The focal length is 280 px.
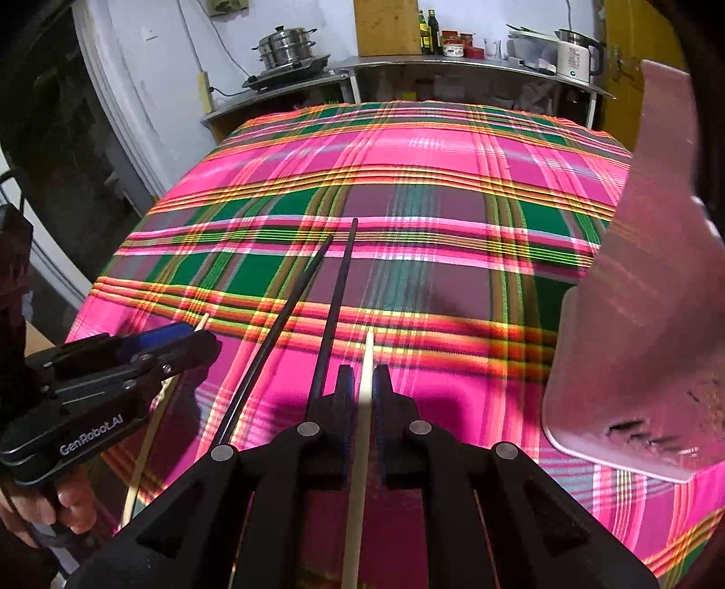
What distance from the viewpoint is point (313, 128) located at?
356 millimetres

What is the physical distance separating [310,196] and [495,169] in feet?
0.545

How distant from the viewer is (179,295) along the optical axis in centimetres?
19.0

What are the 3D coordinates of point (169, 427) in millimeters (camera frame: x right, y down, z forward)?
(-115, 74, 128)

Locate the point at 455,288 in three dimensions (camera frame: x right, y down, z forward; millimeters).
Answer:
(52, -9, 147)

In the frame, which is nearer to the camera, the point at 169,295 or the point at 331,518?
the point at 331,518

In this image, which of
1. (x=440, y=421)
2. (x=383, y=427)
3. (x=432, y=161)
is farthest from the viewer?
(x=432, y=161)

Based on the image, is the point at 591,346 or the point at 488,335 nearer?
the point at 591,346

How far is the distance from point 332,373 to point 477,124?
1.137 ft

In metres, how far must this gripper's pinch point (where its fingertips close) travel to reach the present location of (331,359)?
0.020

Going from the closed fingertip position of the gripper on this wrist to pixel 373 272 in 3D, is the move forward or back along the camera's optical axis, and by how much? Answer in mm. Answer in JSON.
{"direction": "forward", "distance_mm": 35}

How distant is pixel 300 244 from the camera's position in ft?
0.631

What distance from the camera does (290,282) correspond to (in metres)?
0.173

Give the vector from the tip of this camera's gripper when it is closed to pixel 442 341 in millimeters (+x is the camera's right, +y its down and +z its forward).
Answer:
(39, -18, 2)

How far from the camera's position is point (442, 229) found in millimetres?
173

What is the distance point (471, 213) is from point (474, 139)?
14.3 centimetres

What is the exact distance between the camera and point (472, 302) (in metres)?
0.141

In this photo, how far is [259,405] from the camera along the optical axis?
13.0 cm

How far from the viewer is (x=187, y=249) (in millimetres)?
225

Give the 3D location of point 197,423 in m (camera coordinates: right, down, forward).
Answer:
(-0.092, 0.067, 0.128)

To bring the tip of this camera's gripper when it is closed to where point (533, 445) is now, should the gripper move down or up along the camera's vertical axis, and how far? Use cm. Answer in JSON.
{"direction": "down", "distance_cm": 2.6}

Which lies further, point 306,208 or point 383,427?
point 306,208

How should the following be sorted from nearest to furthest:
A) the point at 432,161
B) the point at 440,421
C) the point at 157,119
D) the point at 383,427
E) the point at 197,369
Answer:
the point at 383,427
the point at 440,421
the point at 197,369
the point at 432,161
the point at 157,119

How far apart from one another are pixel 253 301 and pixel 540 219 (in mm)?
209

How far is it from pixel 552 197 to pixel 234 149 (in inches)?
17.57

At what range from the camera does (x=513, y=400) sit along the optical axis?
10.8 cm

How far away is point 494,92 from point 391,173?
1344 mm
